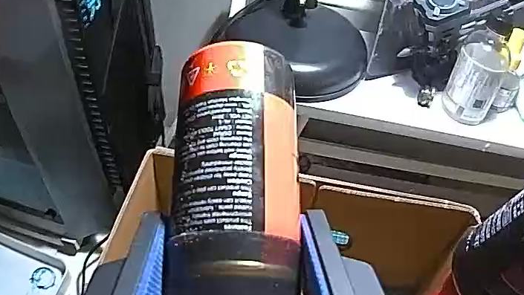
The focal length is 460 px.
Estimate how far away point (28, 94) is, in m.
0.378
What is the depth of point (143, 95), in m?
0.477
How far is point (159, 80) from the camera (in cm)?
48.2
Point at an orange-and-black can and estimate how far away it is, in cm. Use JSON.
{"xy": [230, 266], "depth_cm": 9.6}
